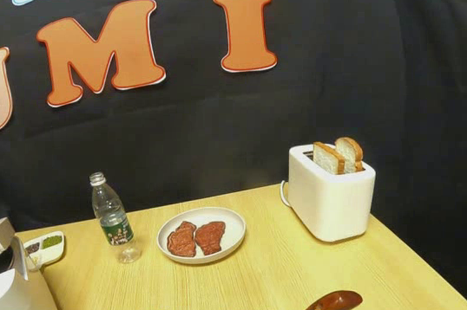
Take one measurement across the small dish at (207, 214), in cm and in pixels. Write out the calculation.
Actual span ≈ 20.1 cm
Opposite edges: (158, 246), (245, 225)
Apparent span = √((245 − 158)² + (246 − 225)²) = 89 px
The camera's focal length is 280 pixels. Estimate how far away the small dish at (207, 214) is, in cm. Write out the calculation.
Distance = focal length × actual span ÷ apparent span = 280 × 20.1 ÷ 89 = 63.2 cm
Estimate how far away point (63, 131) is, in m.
0.672
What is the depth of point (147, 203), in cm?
83.6
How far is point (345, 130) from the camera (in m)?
0.832
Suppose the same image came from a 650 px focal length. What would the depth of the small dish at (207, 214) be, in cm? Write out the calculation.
Distance = focal length × actual span ÷ apparent span = 650 × 20.1 ÷ 89 = 146.8 cm
